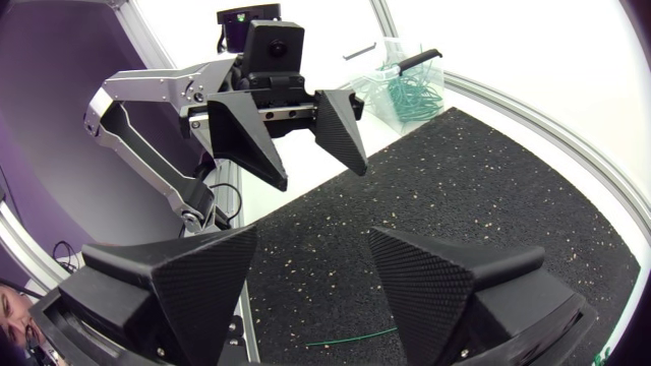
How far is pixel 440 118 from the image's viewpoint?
477 millimetres

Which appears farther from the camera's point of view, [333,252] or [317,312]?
[333,252]

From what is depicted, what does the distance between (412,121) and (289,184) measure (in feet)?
1.083

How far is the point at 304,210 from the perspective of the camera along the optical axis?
1.507 feet

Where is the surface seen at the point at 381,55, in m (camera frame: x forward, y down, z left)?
(0.629, -0.358, -0.203)

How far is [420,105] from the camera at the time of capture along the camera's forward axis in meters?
0.479

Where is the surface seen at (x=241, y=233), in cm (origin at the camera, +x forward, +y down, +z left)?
(9.3, 2.7, 3.2)

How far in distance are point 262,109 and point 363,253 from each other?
0.264 metres

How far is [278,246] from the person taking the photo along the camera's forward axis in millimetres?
422

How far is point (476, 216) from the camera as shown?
28.7 cm

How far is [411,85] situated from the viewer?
0.448 meters

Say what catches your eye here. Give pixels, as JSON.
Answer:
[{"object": "transparent bin", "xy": [401, 82]}]

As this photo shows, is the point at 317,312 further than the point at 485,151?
No

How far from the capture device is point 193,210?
0.380 meters

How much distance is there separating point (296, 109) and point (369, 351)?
29.5cm

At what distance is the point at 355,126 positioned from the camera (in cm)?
15.6

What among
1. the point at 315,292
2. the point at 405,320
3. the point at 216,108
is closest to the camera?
the point at 405,320

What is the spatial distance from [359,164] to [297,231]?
0.315 m
